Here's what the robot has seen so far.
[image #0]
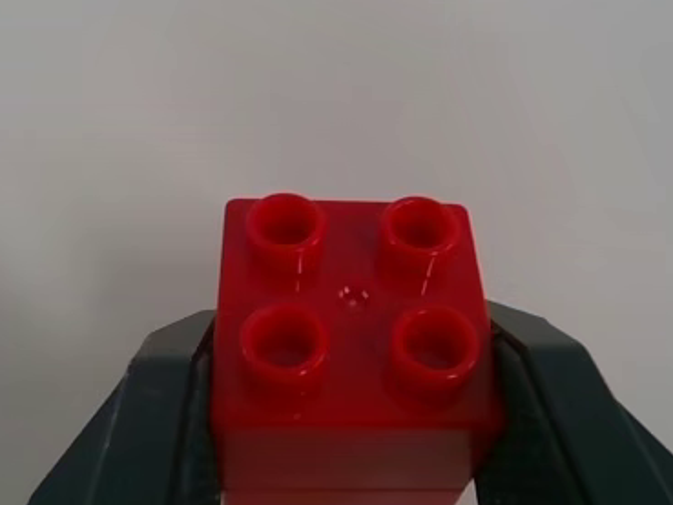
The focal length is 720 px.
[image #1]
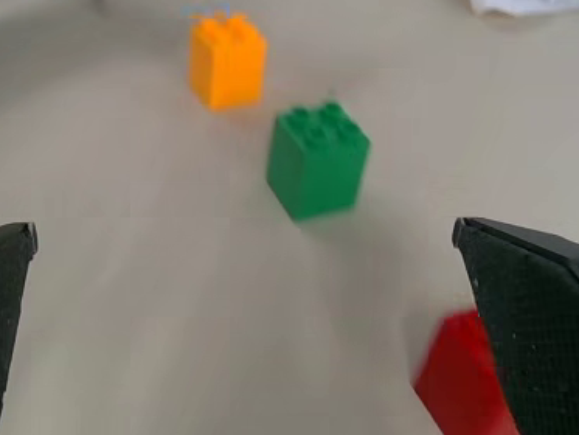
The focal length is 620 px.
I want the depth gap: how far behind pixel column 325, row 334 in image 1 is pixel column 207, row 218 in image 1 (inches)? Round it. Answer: About 2 in.
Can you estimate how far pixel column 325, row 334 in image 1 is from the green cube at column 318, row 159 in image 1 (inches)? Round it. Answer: About 3 in.
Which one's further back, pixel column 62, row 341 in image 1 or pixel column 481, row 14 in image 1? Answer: Pixel column 481, row 14 in image 1.
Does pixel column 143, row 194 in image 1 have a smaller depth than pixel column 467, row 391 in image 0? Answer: No.
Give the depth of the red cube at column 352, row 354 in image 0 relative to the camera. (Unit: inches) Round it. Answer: About 3 in.
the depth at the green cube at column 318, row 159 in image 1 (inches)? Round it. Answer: About 10 in.
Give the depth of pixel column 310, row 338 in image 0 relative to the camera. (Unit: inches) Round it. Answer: About 3 in.
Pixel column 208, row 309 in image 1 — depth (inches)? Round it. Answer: About 10 in.
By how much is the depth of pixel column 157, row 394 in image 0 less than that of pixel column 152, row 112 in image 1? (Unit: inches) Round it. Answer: 11 in.
